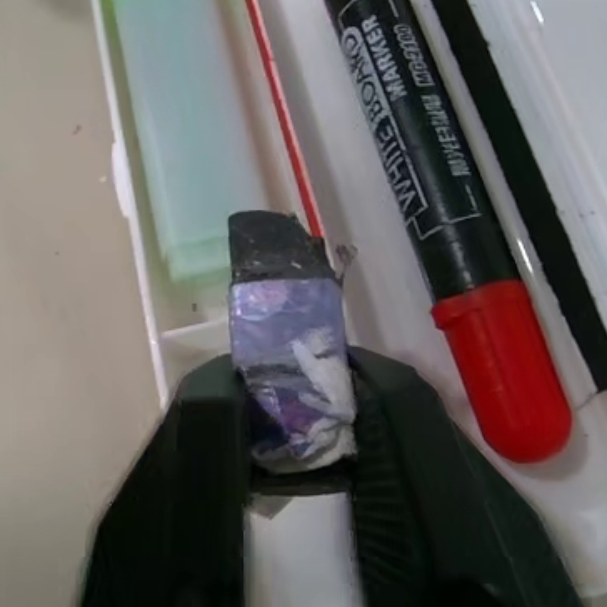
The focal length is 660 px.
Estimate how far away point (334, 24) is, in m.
0.169
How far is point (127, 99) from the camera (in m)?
0.167
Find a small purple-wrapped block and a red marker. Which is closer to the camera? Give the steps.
Small purple-wrapped block: at (284, 344), depth ≈ 8.4 cm
Red marker: at (431, 200), depth ≈ 14.3 cm
Depths: 8.4 < 14.3
Answer: small purple-wrapped block
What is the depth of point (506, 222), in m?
0.152
